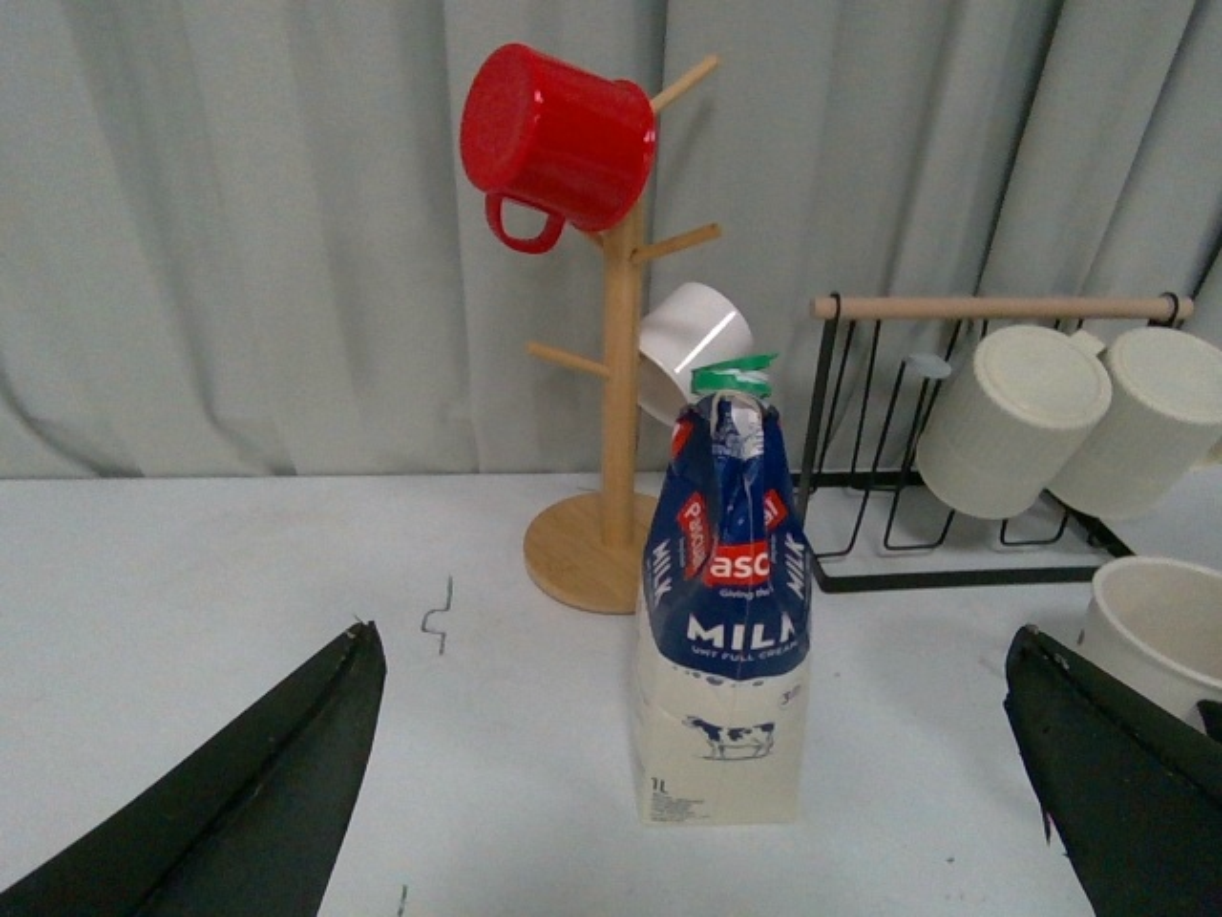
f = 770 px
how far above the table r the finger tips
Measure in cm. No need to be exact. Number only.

26

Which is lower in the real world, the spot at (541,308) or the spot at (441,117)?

spot at (541,308)

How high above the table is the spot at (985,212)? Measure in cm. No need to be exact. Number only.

21

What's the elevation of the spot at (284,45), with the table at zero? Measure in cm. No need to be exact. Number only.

31

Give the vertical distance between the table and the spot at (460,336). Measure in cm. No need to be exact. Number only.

13

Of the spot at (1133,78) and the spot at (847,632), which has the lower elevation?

spot at (847,632)

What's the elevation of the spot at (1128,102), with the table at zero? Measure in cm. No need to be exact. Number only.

28

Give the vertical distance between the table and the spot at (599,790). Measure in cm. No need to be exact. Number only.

0

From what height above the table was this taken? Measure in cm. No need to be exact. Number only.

33

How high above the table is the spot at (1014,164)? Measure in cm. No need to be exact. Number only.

24

